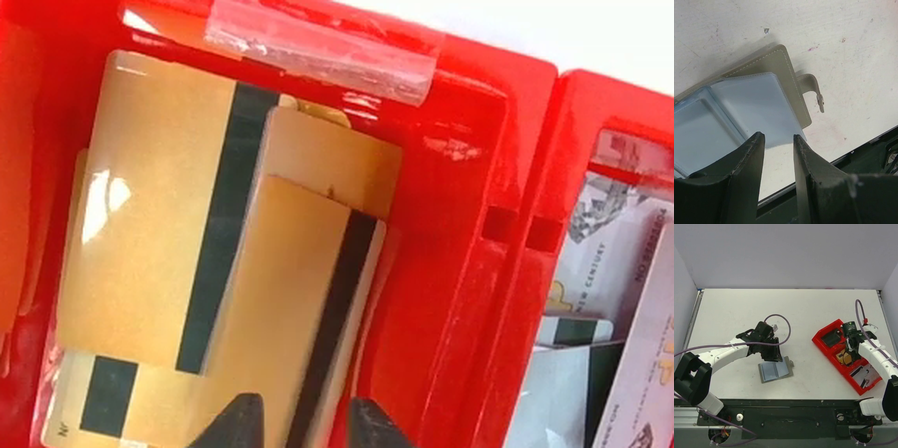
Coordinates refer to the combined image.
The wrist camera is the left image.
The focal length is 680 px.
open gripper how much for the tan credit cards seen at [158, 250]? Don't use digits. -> five centimetres
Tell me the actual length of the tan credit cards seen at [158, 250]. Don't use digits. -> eight centimetres
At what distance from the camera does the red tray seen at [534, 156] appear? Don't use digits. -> fourteen centimetres
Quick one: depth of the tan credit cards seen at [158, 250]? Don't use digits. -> nineteen centimetres
